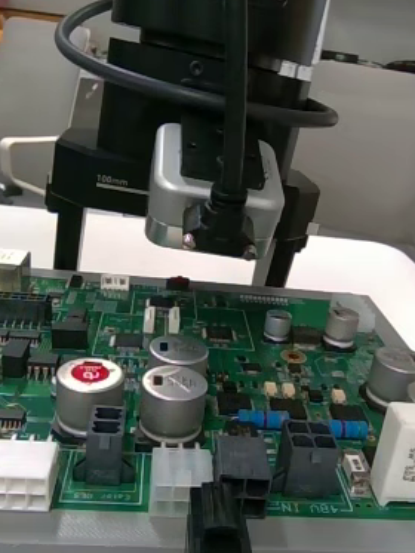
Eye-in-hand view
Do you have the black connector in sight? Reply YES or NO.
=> YES
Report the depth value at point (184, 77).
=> 225 millimetres
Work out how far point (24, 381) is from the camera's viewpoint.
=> 184 millimetres
